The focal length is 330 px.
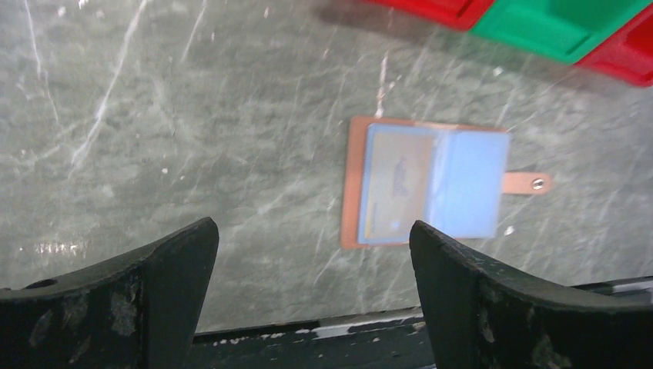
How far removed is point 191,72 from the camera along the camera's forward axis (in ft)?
0.674

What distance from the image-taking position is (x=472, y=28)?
239 millimetres

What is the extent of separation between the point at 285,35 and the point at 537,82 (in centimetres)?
24.9

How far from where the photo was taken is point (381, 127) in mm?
259

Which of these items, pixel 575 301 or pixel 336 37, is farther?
pixel 336 37

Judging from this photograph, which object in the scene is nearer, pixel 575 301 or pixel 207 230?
pixel 575 301

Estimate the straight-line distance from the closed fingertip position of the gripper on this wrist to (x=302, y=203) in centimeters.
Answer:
10.2

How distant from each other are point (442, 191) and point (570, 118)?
18.6cm

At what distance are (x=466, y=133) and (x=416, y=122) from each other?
0.152ft

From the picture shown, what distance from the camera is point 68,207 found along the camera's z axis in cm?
19.5

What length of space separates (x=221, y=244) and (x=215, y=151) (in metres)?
0.066

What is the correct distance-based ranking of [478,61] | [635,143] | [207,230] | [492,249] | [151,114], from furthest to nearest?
[635,143]
[492,249]
[478,61]
[151,114]
[207,230]

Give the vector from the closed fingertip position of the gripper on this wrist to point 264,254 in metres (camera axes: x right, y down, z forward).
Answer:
(-0.039, 0.033, 0.097)

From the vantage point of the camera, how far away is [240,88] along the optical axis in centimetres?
21.8

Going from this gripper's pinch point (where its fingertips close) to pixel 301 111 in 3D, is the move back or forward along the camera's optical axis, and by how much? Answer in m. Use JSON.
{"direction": "forward", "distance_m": 0.087}

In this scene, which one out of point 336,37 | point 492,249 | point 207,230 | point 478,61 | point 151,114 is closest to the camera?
point 207,230

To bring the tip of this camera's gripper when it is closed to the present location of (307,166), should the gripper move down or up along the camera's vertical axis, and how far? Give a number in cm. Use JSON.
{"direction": "up", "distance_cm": 3.2}

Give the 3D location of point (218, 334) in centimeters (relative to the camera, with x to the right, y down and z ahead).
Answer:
(-8.0, 11.0, 24.5)

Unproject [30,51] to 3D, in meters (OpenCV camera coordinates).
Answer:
(-0.157, -0.072, 0.175)

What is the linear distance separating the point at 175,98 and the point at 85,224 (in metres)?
0.094

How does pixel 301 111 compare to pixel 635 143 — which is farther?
pixel 635 143

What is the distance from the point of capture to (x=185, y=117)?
0.209 m

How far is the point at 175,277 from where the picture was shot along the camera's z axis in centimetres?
10.8

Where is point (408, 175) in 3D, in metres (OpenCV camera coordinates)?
(0.068, -0.009, 0.273)

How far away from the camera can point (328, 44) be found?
234 millimetres

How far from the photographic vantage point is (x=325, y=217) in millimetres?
259

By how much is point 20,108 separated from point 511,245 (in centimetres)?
41.2
